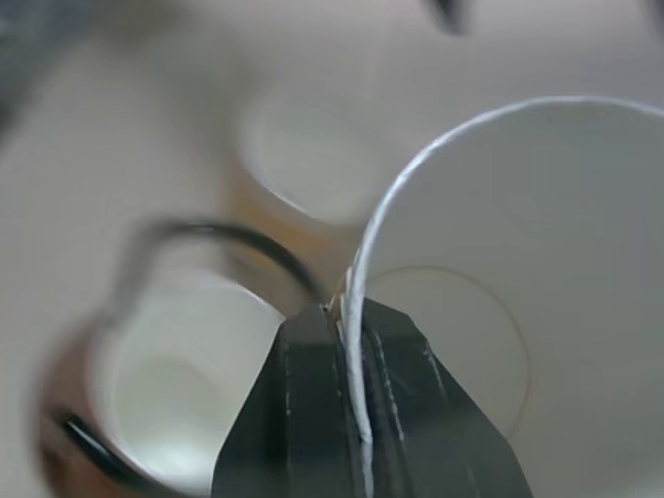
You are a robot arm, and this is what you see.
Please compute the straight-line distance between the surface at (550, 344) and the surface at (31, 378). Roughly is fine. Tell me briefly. ~221mm
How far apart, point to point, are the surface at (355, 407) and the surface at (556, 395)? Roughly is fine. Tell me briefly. Just about 101mm.
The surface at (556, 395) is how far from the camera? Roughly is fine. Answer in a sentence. The surface at (556, 395) sits about 151mm away.
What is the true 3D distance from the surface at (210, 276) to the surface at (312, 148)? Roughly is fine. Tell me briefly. About 85mm, straight-line.
